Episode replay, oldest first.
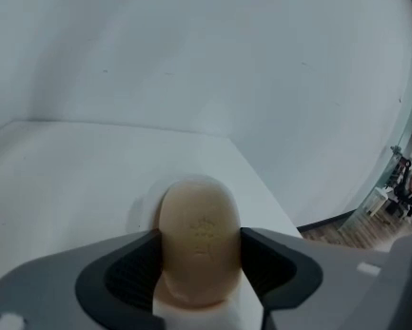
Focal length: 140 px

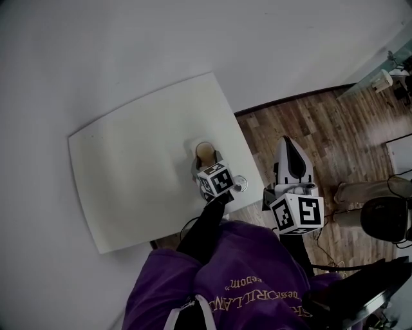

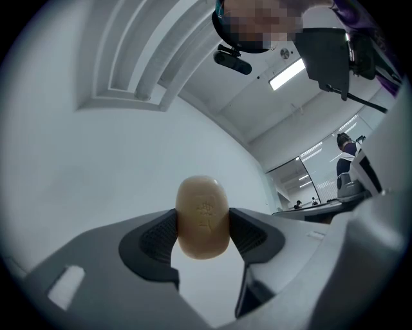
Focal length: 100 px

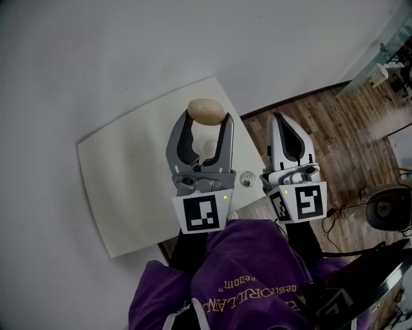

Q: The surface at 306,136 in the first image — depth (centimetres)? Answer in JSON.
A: {"result_cm": 56}
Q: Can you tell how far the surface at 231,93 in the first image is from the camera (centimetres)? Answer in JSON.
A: {"result_cm": 42}
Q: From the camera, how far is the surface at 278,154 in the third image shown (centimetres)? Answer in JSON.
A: {"result_cm": 230}
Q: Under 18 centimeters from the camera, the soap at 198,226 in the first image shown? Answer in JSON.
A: {"result": true}
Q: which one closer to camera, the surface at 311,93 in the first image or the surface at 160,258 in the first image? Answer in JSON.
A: {"result": "surface at 160,258 in the first image"}
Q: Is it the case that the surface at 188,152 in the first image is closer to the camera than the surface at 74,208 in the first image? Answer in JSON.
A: {"result": false}
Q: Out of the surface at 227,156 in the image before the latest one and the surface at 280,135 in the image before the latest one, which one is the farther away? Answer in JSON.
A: {"result": "surface at 280,135 in the image before the latest one"}
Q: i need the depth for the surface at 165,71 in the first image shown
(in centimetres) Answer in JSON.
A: {"result_cm": 36}
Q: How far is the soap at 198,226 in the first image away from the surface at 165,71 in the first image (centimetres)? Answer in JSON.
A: {"result_cm": 43}
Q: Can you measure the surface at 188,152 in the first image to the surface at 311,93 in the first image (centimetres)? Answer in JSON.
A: {"result_cm": 52}
